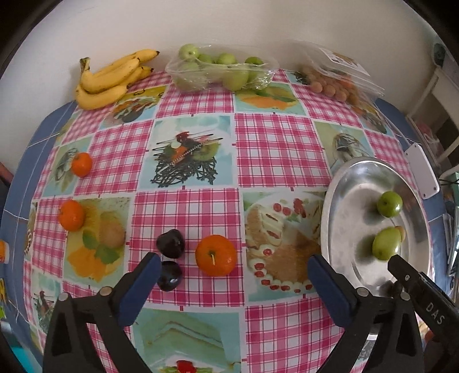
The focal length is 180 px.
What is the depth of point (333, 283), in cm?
7.1
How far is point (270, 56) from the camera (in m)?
0.287
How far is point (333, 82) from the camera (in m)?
0.266
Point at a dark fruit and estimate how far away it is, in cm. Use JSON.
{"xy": [171, 242], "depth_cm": 14.6}
